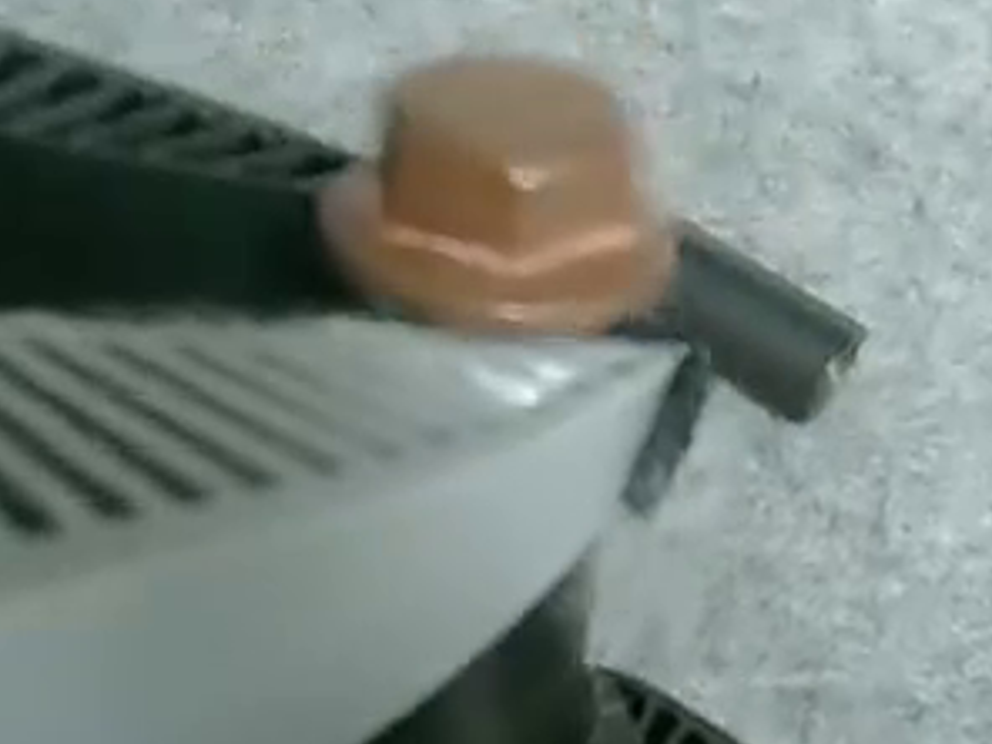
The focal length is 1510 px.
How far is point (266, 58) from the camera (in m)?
0.263
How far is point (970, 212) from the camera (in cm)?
26.4
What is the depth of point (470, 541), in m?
0.069
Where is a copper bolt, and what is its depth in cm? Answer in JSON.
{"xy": [504, 212], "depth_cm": 7.9}
